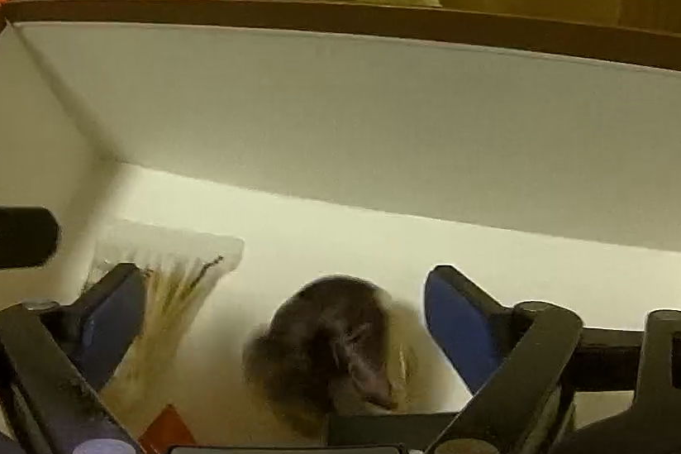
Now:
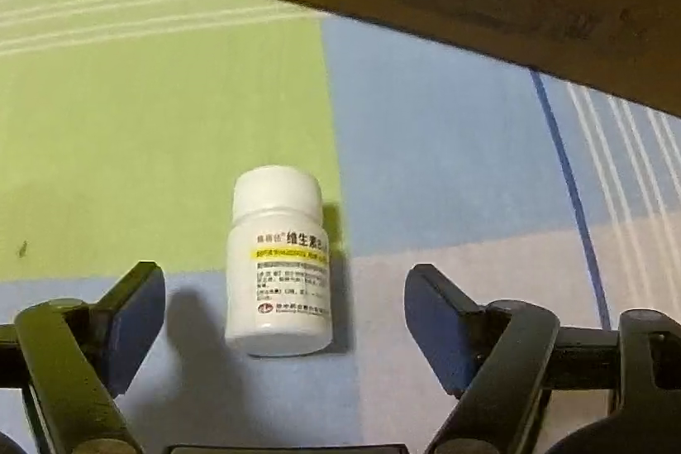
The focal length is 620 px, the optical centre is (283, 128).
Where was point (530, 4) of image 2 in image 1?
out of view
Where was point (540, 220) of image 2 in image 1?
out of view
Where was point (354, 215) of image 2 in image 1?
out of view
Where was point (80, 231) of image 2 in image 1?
out of view
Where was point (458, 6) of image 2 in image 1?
out of view
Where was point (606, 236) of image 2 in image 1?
out of view
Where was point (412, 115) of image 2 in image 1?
out of view
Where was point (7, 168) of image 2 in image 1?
out of view
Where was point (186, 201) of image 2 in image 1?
out of view
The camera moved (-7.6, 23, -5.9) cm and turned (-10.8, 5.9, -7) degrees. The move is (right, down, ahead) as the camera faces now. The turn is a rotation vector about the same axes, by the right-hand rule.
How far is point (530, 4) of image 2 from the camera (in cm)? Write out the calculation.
Match in image 1: out of view, so can't triangulate
Depth ≈ 18.3 cm
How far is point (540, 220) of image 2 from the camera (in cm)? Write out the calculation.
Match in image 1: out of view, so can't triangulate
Depth ≈ 17.7 cm
